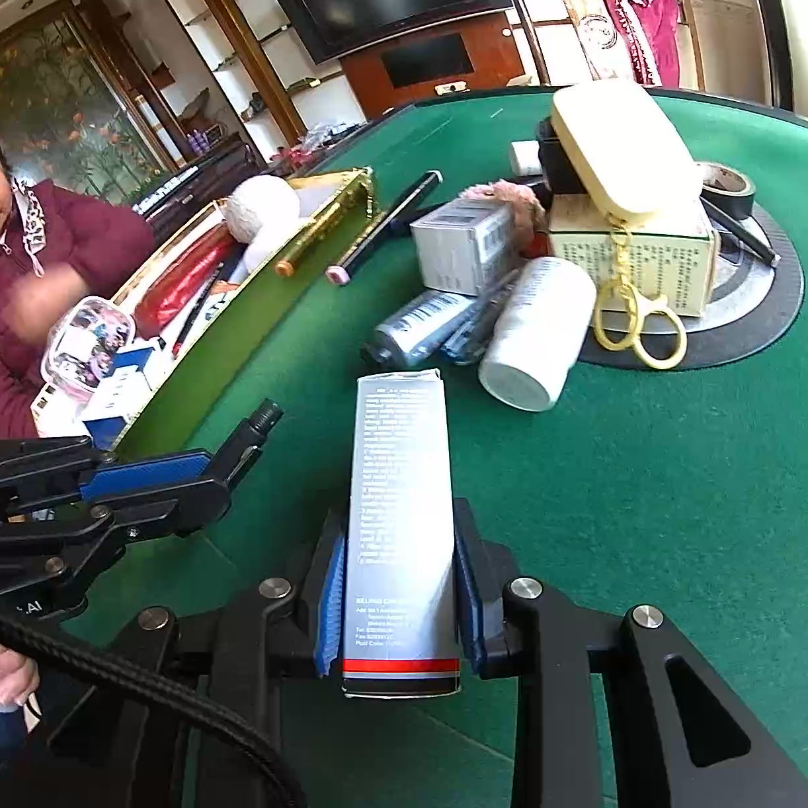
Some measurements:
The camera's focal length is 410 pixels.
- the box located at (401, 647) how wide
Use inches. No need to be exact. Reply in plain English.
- From the image, the width of the box located at (401, 647) is estimated at 1 in.
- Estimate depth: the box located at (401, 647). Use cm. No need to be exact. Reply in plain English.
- Measured from the camera, the box located at (401, 647) is 8 cm away.
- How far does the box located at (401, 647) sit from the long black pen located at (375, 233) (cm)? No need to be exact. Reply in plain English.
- The Euclidean distance from the long black pen located at (375, 233) to the box located at (401, 647) measures 25 cm.
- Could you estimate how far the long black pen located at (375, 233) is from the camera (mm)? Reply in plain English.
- Looking through the camera, the long black pen located at (375, 233) is about 259 mm away.
